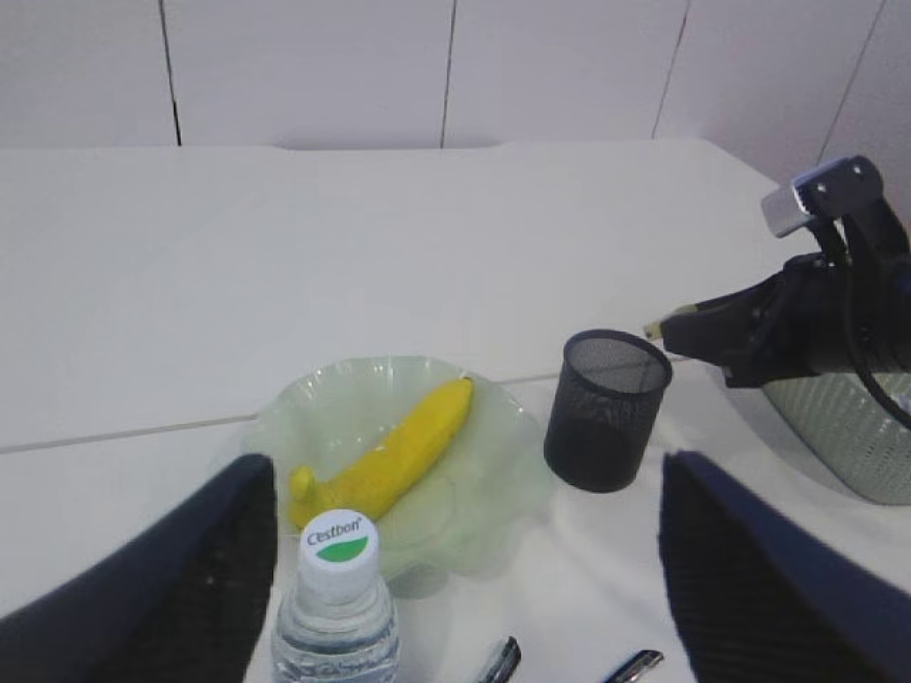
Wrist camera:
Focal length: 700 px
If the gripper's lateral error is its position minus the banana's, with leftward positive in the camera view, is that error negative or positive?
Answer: negative
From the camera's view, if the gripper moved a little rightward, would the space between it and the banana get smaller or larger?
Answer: larger
